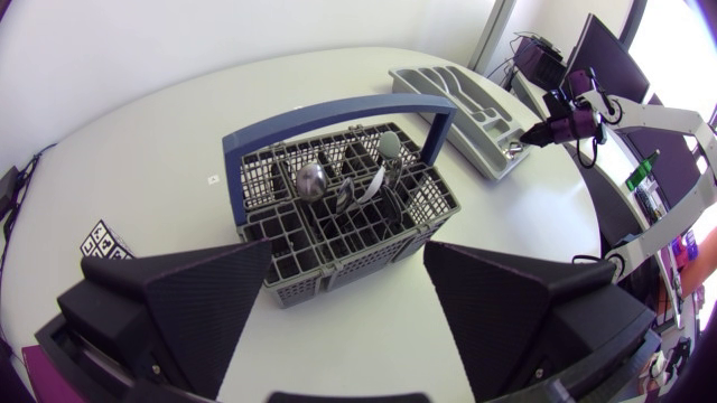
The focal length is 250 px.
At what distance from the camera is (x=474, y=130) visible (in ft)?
1.701

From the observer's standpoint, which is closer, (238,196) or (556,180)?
(238,196)

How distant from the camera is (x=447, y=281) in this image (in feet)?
0.278

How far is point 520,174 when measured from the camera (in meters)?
0.507

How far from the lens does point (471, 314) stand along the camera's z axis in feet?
0.219

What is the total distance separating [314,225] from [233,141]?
0.113m

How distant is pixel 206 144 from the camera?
410 millimetres

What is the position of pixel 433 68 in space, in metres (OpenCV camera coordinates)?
(0.237, -0.318, 0.631)

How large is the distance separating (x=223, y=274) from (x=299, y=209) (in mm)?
169

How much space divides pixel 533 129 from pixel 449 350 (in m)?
0.418

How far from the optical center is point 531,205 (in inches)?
17.74

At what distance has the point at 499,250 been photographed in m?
0.370

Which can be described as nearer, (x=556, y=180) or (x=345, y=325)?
(x=345, y=325)

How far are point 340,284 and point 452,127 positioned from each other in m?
0.378

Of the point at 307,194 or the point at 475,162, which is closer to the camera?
the point at 307,194

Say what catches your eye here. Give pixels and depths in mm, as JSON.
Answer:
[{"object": "pale-headed utensil", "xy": [388, 146], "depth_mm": 280}, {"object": "spoon", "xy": [310, 179], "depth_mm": 217}, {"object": "blue handle arch", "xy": [336, 112], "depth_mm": 170}]

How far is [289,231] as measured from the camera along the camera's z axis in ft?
0.731

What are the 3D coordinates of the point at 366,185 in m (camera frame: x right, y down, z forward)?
(0.019, 0.003, 0.257)
